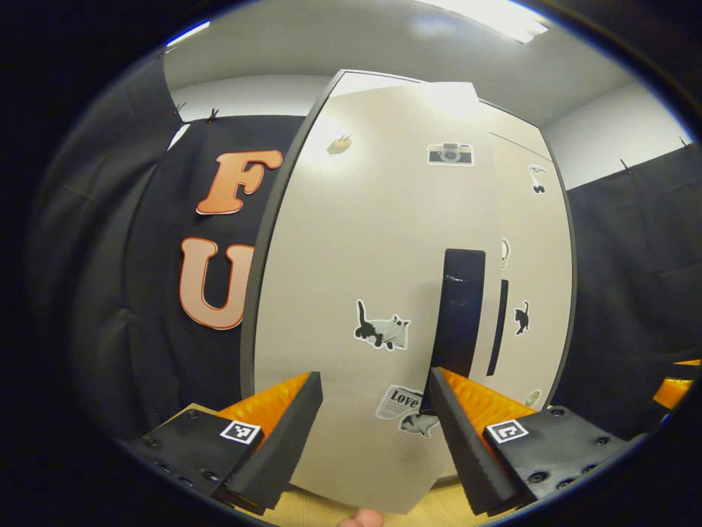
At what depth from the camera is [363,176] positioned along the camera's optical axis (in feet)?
0.863

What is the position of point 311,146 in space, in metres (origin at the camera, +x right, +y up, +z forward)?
(-0.057, 0.181, 0.281)

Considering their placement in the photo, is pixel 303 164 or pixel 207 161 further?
pixel 207 161

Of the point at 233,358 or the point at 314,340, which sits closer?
the point at 314,340

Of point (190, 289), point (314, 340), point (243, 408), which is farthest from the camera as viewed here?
point (190, 289)

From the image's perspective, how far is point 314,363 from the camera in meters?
0.221

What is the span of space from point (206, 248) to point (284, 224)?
0.572 meters

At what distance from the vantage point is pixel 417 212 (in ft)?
0.808

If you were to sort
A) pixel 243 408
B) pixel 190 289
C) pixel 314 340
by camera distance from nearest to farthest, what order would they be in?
pixel 243 408
pixel 314 340
pixel 190 289

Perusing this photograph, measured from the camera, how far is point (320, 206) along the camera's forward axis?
0.258 m

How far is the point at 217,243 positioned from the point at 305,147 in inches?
21.64

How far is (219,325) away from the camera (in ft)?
2.092

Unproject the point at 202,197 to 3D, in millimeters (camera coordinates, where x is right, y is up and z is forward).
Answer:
(-550, 273, 705)

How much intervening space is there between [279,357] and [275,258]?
122mm

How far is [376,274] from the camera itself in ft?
0.771

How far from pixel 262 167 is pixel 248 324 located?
0.753 m

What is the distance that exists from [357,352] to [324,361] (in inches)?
1.46

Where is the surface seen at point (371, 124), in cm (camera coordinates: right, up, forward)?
(2.3, 22.9, 28.5)

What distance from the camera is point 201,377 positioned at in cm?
63.1

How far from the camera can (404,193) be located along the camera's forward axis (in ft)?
0.831

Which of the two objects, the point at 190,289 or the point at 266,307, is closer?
the point at 266,307

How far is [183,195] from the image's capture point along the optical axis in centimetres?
69.6

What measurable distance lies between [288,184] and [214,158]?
2.590 ft
